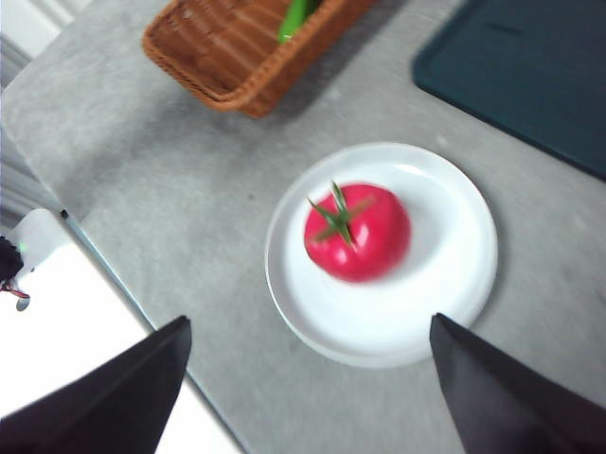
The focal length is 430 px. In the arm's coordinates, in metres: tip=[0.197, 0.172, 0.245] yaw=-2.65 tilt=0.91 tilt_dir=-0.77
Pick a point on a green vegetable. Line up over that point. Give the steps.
Green vegetable: at (295, 16)
Where the gripper would land: (420, 401)
Offset right in the picture ≈ -0.075 m
Offset up in the picture ≈ 0.361 m
Picture right, in the arm's axes = (cos(yaw), sin(yaw)) = (cos(-2.65), sin(-2.65)) = (-0.882, -0.472)
Picture up, in the arm's axes = (-sin(yaw), cos(yaw)) = (0.472, -0.882)
Move = offset right × picture right + offset up × picture up = -0.075 × (-0.882, -0.472) + 0.361 × (0.472, -0.882) = (0.237, -0.283) m
New position = tip + move = (0.197, 0.172) + (0.237, -0.283) = (0.434, -0.111) m
Length of the move = √(0.237² + (-0.283)²) = 0.369 m
Lined up to begin with (within 0.02 m)? 0.369 ≥ 0.02, so no
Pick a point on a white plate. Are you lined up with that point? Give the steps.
White plate: at (373, 323)
Where the gripper would land: (420, 401)
Offset right in the picture ≈ -0.028 m
Offset up in the picture ≈ 0.056 m
Picture right, in the arm's axes = (cos(yaw), sin(yaw)) = (cos(-2.65), sin(-2.65)) = (-0.882, -0.472)
Picture up, in the arm's axes = (-sin(yaw), cos(yaw)) = (0.472, -0.882)
Move = offset right × picture right + offset up × picture up = -0.028 × (-0.882, -0.472) + 0.056 × (0.472, -0.882) = (0.051, -0.036) m
New position = tip + move = (0.197, 0.172) + (0.051, -0.036) = (0.248, 0.136) m
Length of the move = √(0.051² + (-0.036)²) = 0.062 m
Lined up (within 0.02 m)? 0.062 ≥ 0.02, so no
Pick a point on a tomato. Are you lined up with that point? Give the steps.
Tomato: at (358, 226)
Where the gripper would land: (420, 401)
Offset right in the picture ≈ -0.020 m
Offset up in the picture ≈ 0.107 m
Picture right, in the arm's axes = (cos(yaw), sin(yaw)) = (cos(-2.65), sin(-2.65)) = (-0.882, -0.472)
Picture up, in the arm's axes = (-sin(yaw), cos(yaw)) = (0.472, -0.882)
Move = offset right × picture right + offset up × picture up = -0.020 × (-0.882, -0.472) + 0.107 × (0.472, -0.882) = (0.068, -0.085) m
New position = tip + move = (0.197, 0.172) + (0.068, -0.085) = (0.265, 0.087) m
Length of the move = √(0.068² + (-0.085)²) = 0.109 m
Lined up (within 0.02 m)? 0.109 ≥ 0.02, so no
